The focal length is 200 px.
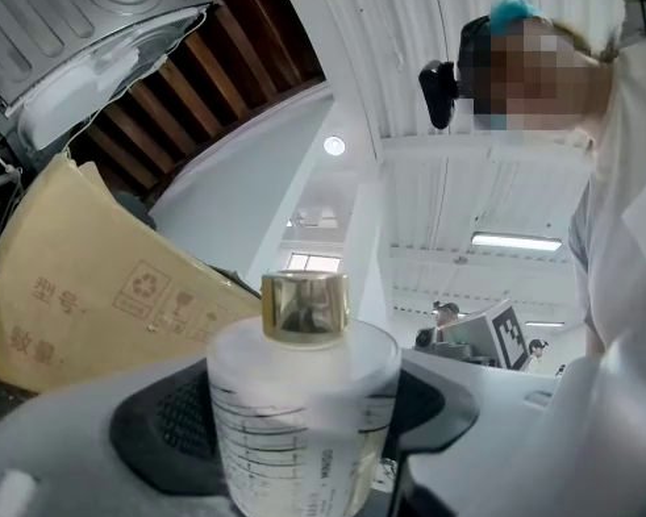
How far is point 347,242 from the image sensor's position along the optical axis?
5.484 ft

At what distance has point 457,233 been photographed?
2.589m

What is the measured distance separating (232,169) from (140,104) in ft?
3.044

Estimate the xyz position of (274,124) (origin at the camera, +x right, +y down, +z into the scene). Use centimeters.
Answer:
(-37.9, -111.3, 141.4)

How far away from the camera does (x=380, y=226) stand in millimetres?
1808

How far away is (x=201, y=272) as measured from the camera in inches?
10.46

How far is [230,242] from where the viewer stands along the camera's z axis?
2.627ft

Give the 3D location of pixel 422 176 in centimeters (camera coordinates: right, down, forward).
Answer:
(109.9, -87.5, 198.1)

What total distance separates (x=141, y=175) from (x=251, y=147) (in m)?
1.113

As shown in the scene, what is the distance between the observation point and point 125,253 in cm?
17.0

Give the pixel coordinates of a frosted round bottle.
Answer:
(299, 428)

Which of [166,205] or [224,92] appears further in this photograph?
[166,205]

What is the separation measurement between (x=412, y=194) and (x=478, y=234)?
2.960ft

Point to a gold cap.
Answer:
(305, 305)

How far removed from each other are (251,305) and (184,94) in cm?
166.4

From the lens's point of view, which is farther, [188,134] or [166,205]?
[166,205]

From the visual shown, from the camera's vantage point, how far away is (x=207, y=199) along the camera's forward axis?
3.691ft

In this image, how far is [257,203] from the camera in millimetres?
883

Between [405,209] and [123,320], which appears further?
[405,209]
